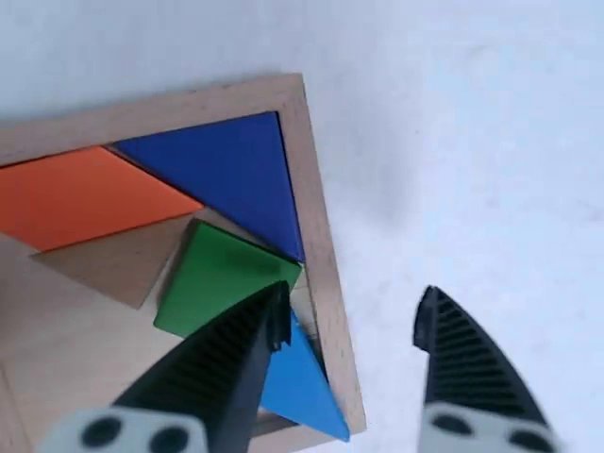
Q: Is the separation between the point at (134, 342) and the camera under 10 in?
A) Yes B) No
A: A) Yes
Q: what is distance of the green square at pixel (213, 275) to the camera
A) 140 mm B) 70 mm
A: A) 140 mm
